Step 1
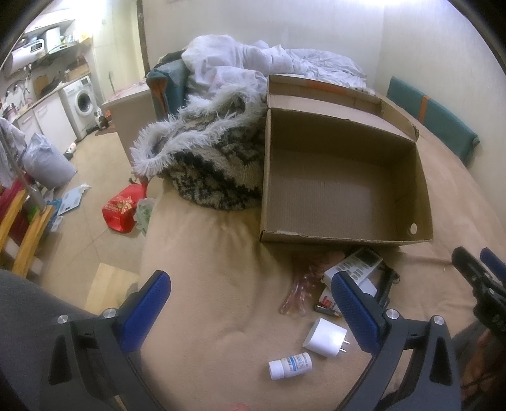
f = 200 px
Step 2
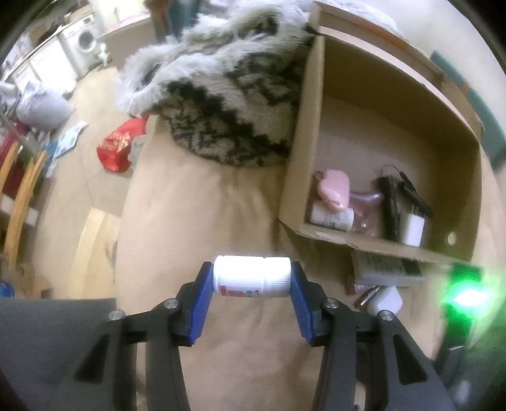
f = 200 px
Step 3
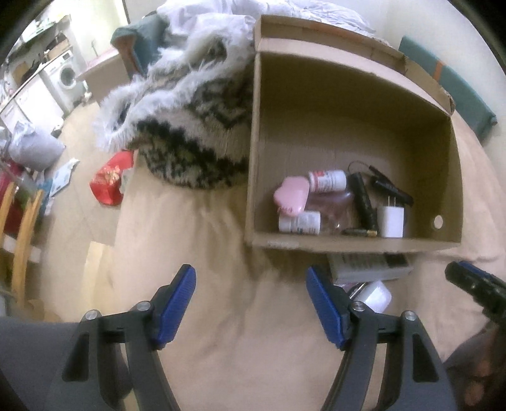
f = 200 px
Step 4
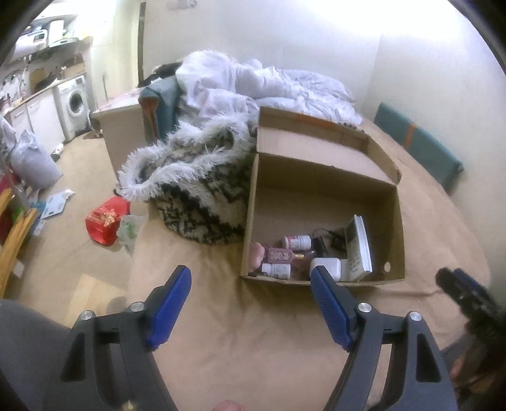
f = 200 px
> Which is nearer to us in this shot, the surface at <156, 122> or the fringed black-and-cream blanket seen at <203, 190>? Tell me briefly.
The fringed black-and-cream blanket seen at <203, 190> is in front.
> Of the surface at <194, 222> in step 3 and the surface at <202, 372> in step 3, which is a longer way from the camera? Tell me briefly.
The surface at <194, 222> in step 3.
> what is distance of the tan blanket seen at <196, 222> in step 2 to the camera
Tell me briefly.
Depth: 20.9 cm.
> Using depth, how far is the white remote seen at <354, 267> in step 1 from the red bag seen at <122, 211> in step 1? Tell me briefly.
I'd say 98.8 cm.
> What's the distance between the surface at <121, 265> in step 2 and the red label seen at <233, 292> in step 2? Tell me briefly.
roughly 16.3 cm
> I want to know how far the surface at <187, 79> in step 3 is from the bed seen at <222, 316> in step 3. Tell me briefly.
roughly 29.5 cm
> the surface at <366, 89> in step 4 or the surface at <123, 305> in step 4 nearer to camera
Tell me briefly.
The surface at <123, 305> in step 4, it seems.
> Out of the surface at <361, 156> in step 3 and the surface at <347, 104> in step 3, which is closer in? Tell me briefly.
The surface at <347, 104> in step 3 is the nearer one.
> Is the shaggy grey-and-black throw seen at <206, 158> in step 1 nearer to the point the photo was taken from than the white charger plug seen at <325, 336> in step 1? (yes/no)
No.
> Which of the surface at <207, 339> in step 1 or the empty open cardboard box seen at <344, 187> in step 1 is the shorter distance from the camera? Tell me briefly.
The surface at <207, 339> in step 1 is closest.
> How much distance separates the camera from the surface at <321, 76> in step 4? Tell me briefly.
It's roughly 130.0 cm from the lens.
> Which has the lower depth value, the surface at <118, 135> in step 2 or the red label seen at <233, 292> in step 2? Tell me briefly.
The red label seen at <233, 292> in step 2 is closer.
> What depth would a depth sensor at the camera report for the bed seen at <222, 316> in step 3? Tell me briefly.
Roughly 19.0 cm from the viewpoint.
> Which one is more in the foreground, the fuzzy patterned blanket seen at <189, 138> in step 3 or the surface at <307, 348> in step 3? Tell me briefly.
The surface at <307, 348> in step 3 is the nearer one.
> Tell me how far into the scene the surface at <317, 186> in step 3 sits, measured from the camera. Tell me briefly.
Close to 21.8 cm.
